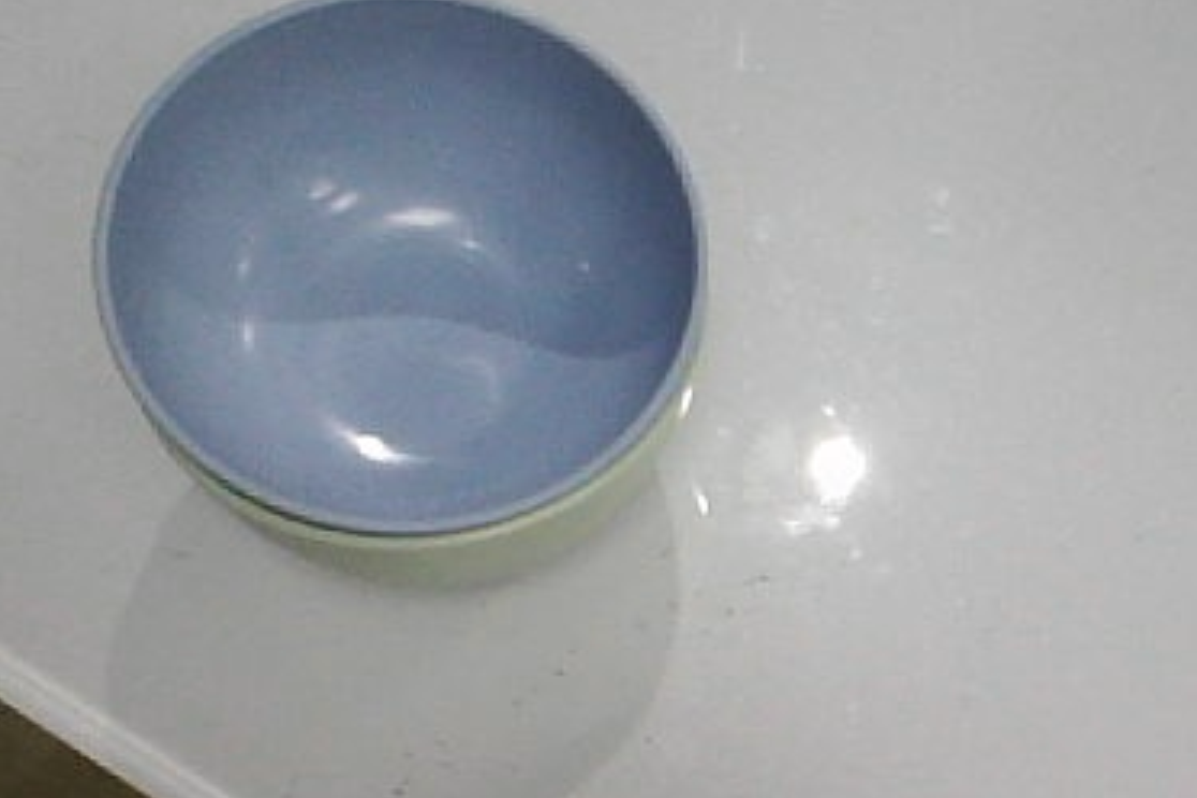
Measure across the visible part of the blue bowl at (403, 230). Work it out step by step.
Physical size ≈ 13.5 cm
Edges: (98, 267), (699, 267)
Size in the image = 699 - 98 = 601 px
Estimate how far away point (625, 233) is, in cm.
39.9
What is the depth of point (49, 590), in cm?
40.3
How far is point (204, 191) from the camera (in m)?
0.384
